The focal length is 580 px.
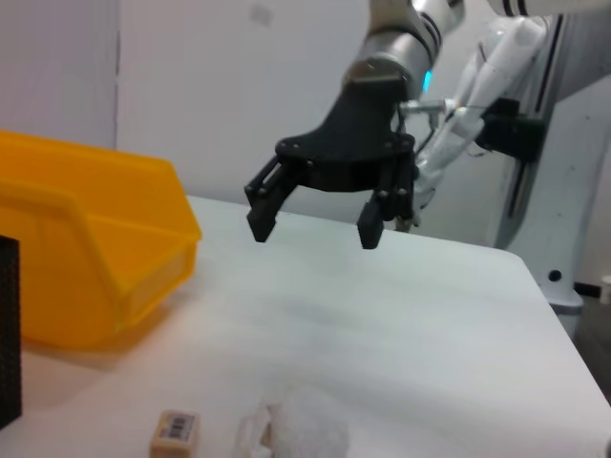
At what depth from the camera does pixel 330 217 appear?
0.882 metres

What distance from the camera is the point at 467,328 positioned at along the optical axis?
544mm

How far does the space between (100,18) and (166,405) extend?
596 mm

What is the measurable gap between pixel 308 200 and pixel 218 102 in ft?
0.645

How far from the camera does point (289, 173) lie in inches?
16.09

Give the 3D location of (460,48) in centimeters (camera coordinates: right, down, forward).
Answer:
(67.7, -77.1, 245.8)

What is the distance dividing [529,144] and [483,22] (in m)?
0.718

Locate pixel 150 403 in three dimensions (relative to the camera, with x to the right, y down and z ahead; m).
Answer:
(-0.095, 0.109, 0.373)

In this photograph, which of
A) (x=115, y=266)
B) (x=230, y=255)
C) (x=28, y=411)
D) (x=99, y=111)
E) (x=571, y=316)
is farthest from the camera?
(x=571, y=316)

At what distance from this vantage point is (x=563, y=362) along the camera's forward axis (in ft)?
1.655

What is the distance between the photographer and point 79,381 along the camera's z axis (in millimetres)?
387

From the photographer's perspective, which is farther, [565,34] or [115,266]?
[565,34]

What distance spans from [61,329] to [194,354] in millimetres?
94

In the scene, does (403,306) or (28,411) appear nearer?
(28,411)

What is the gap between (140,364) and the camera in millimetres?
414

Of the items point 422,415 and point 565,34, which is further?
point 565,34

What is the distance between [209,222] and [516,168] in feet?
5.240

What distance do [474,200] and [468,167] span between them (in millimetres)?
141

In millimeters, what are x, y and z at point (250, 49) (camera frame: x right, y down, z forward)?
(-68, -258, 825)

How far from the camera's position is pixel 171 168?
498 mm

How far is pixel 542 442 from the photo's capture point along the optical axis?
1.279 ft

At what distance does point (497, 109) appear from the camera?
6.368ft

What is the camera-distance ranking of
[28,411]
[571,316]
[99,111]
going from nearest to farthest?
1. [28,411]
2. [99,111]
3. [571,316]
